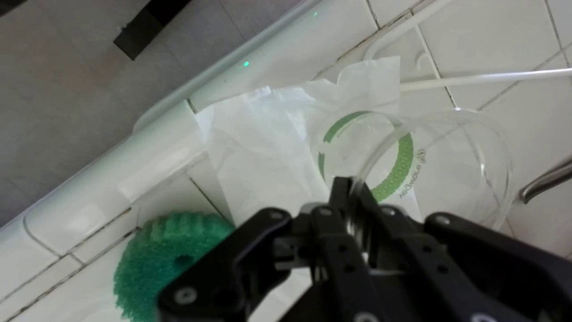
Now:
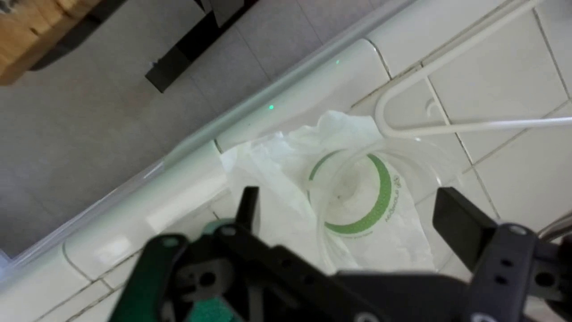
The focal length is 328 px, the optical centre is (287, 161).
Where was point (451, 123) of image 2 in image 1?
[441, 77]
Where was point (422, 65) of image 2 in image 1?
[412, 13]
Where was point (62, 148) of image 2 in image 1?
[28, 122]
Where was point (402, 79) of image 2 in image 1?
[391, 28]
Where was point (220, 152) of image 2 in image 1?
[195, 112]
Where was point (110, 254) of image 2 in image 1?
[80, 226]
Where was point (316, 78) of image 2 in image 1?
[298, 28]
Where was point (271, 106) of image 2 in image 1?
[246, 63]
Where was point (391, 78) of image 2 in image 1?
[380, 27]
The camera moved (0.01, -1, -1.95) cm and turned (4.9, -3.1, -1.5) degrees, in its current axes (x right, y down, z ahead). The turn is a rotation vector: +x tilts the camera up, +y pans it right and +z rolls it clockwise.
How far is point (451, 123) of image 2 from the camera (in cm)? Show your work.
Match in image 1: (441, 77)
Lens distortion: small
With the camera's turn undone = (441, 77) rotated by (-4.9, 3.1, 1.5) degrees = (462, 109)
Shift in y = 109 - 123 = -14 px
Pixels from centre = 109 - 161 = -52 px
Depth = (focal length * move down - pixels from centre * move ahead) / shift = (328 * (-1) - (-52) * (-1.95)) / (-14) = (-328 - 101.4) / (-14) = -429.4 / (-14) = 30.7 cm
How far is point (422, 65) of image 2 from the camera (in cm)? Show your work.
Match in image 1: (412, 13)
Lens distortion: small
With the camera's turn undone = (412, 13) rotated by (-4.9, 3.1, 1.5) degrees = (432, 46)
Shift in y = 46 - 65 = -19 px
Pixels from centre = 46 - 161 = -115 px
Depth = (focal length * move down - pixels from centre * move ahead) / shift = (328 * (-1) - (-115) * (-1.95)) / (-19) = (-328 - 224.25) / (-19) = -552.25 / (-19) = 29.1 cm
